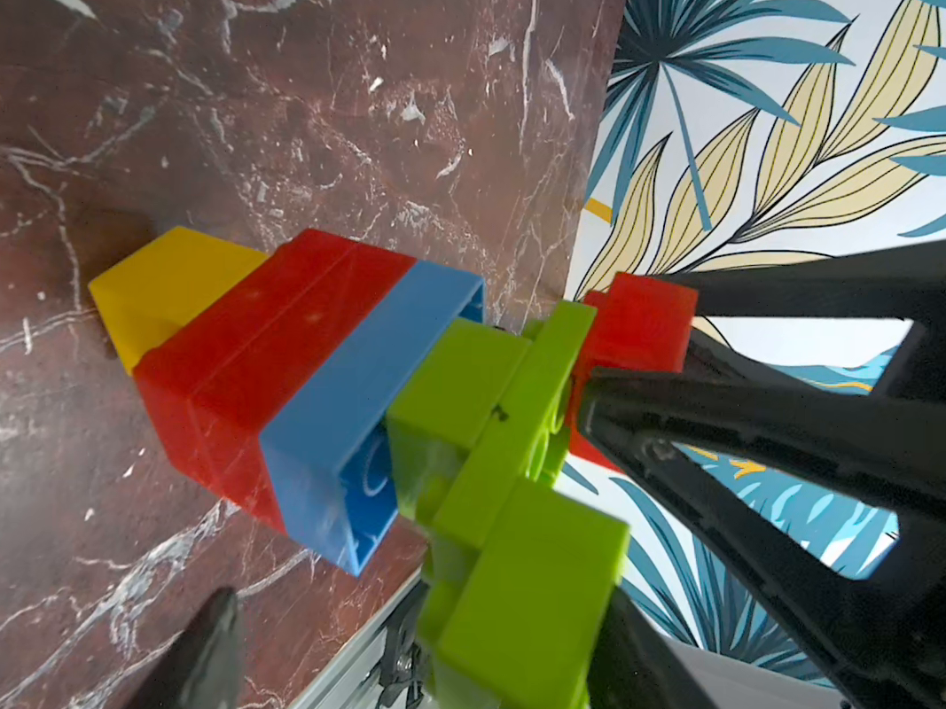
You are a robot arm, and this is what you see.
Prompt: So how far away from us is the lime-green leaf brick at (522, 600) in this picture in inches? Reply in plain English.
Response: It's about 3.5 inches away.

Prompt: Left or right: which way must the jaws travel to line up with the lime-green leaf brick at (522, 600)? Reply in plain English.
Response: Right!

